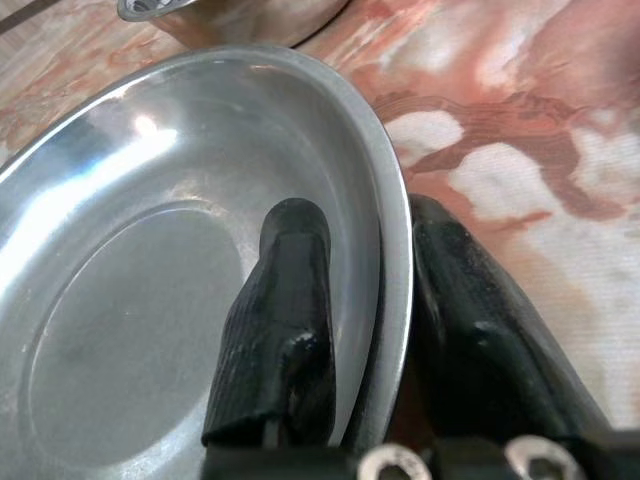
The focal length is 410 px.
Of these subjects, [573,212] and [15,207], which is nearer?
[573,212]

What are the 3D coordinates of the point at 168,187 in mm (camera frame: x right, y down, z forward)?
(-64, -19, 169)

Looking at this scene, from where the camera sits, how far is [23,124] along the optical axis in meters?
0.329

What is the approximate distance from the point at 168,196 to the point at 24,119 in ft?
0.858

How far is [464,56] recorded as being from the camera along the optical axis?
0.148 metres

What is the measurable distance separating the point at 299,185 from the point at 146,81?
0.082 m

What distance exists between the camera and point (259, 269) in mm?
75

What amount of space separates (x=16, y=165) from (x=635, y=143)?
8.50 inches

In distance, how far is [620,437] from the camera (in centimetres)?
5.8

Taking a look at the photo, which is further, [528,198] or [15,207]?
[15,207]

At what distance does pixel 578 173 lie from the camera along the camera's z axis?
108mm

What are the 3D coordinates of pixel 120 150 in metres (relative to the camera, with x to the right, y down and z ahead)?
(-0.087, -0.036, 0.175)

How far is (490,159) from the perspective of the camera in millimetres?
122

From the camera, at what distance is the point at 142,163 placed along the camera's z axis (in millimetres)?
174

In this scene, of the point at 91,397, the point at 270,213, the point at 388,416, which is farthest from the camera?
the point at 91,397

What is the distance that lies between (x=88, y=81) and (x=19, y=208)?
0.653 feet

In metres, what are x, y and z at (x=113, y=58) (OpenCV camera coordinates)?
(-0.169, -0.143, 0.328)

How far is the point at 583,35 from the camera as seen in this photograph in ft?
0.409

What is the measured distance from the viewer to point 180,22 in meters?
0.188

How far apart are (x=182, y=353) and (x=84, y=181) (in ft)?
0.330

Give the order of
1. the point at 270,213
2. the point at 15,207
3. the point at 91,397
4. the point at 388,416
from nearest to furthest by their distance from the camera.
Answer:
1. the point at 388,416
2. the point at 270,213
3. the point at 91,397
4. the point at 15,207

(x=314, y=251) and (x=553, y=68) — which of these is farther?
(x=553, y=68)

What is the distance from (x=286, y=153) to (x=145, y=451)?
10.1 centimetres
